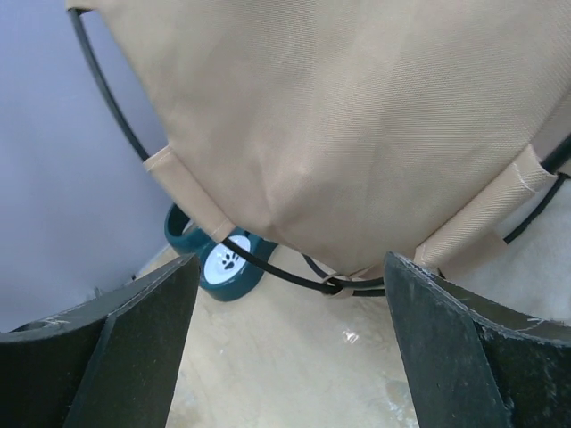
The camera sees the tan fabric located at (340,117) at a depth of 177 millimeters.
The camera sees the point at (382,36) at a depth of 158 millimeters.
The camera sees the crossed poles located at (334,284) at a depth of 253 millimeters.
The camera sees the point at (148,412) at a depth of 101 millimeters.
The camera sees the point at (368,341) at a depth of 397 millimeters.
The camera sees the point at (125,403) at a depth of 87 millimeters.
